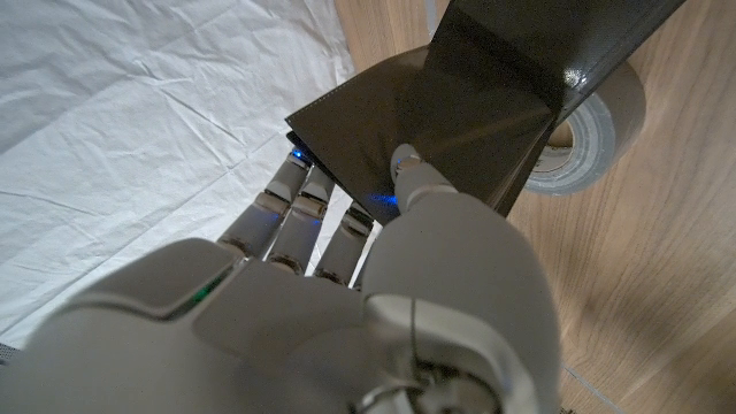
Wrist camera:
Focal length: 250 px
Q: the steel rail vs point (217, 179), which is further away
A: Not found.
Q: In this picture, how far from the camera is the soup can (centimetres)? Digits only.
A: Not in this picture.
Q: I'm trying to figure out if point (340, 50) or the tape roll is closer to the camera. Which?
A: tape roll
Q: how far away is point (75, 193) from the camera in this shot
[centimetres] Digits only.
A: 42.1
